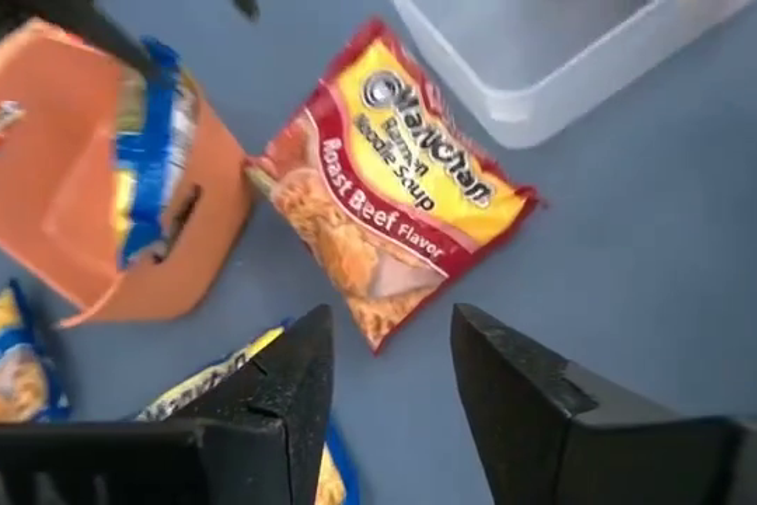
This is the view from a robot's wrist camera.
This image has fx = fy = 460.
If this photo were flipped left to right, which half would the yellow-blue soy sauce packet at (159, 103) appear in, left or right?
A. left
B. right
B.
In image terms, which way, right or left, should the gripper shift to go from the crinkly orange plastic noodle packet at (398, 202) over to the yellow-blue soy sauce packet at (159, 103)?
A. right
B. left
B.
